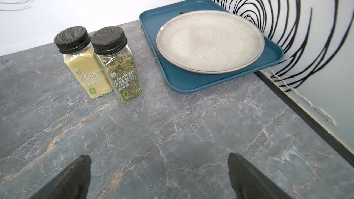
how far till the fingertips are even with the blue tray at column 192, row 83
Roughly 6.0 in
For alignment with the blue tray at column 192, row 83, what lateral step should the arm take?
Right by 2.1 in
